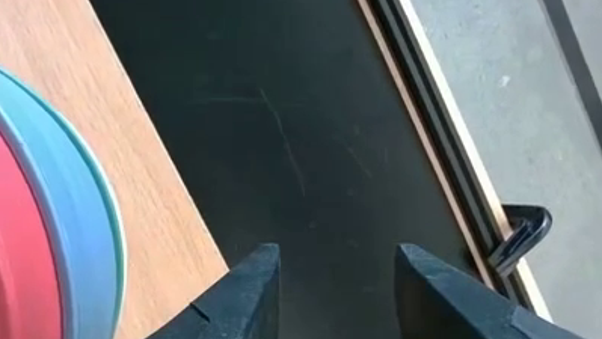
Question: What is the distance between the camera and pixel (599, 205)?
A) 1.650 metres
B) 0.975 metres
Answer: A)

Question: How far is pixel (412, 235) from where the picture was taken?
A) 0.227 metres
B) 0.460 metres
Answer: B)

Question: Which one is less deep in the scene, pixel (483, 0) or pixel (166, 277)?
A) pixel (483, 0)
B) pixel (166, 277)
Answer: B)

Question: Is the camera more than 0.1 metres away from pixel (127, 290)?
A) No
B) Yes
Answer: B)

Question: Ranking pixel (459, 222) and pixel (578, 80) by distance from the camera, which comes out farther?
A) pixel (459, 222)
B) pixel (578, 80)
Answer: B)

Question: How far is pixel (578, 80) to pixel (483, 0)?
A) 0.441 metres
B) 0.269 metres
Answer: A)

Question: Please estimate how far pixel (166, 277) lies from pixel (599, 205).
A) 1.769 metres
B) 0.986 metres
C) 0.549 metres
Answer: A)

Question: How far does pixel (459, 222) sit from pixel (127, 290)?
A) 0.503 metres
B) 0.331 metres
Answer: B)

